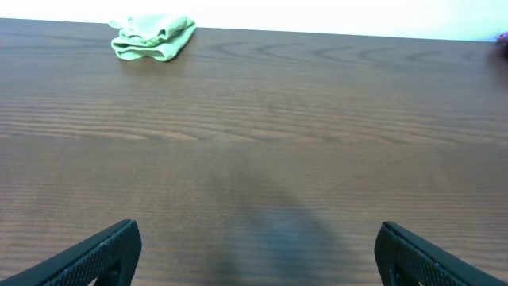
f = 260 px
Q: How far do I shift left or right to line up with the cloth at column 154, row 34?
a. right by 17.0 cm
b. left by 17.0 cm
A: b. left by 17.0 cm
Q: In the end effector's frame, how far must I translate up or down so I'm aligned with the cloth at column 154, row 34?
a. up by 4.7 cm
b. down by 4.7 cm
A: a. up by 4.7 cm
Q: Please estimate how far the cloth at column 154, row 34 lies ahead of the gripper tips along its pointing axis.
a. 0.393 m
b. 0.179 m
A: a. 0.393 m
